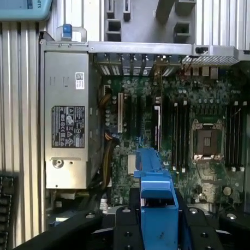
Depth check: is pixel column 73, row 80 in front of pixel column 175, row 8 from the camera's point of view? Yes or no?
Yes.
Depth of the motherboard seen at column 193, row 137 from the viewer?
18.8 inches.
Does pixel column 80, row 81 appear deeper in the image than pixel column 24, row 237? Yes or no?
No.
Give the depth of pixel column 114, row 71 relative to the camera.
17.3 inches.
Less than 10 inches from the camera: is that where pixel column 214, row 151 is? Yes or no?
No.
